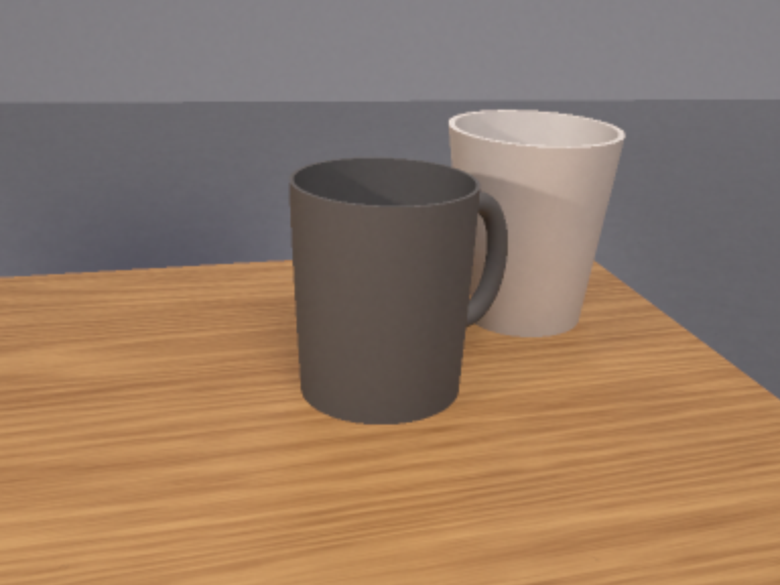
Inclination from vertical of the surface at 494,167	8°
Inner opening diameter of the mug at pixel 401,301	7.4 centimeters
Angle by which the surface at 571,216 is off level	82°
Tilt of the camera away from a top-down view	68°
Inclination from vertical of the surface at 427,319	3°
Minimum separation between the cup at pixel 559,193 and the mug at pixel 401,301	1.1 centimeters
